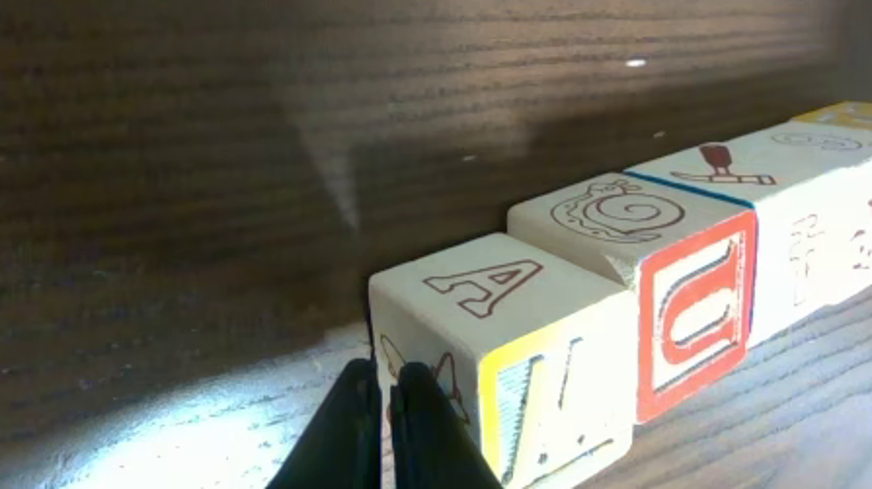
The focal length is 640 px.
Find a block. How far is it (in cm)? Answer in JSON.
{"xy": [517, 324], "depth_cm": 8.8}
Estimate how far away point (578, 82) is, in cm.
12.6
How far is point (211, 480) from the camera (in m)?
0.103
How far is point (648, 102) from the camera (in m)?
0.138
